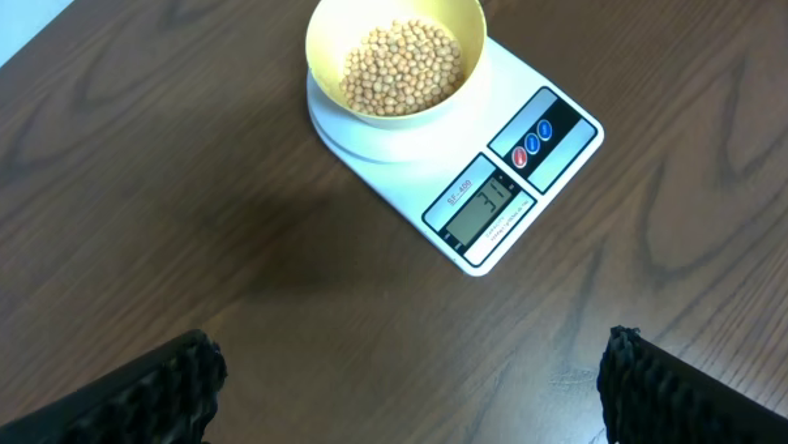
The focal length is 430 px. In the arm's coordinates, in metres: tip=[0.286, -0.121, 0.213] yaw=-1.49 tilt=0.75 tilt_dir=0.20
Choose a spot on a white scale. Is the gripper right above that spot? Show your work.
White scale: at (470, 171)
Going straight down, the gripper lands at: (445, 343)
Gap right in the image ≈ 0.021 m
Gap up in the image ≈ 0.121 m
Image right, in the arm's axes = (cos(yaw), sin(yaw)) = (cos(-1.49), sin(-1.49)) = (0.081, -0.997)
Image up, in the arm's axes = (-sin(yaw), cos(yaw)) = (0.997, 0.081)
Move = gap right × image right + gap up × image up = 0.021 × (0.081, -0.997) + 0.121 × (0.997, 0.081) = (0.122, -0.011) m
Goal = tip + move = (0.286, -0.121) + (0.122, -0.011) = (0.408, -0.132) m
Length of the move = √(0.122² + (-0.011)²) = 0.122 m
Lined up (within 0.02 m)? 0.122 ≥ 0.02, so no
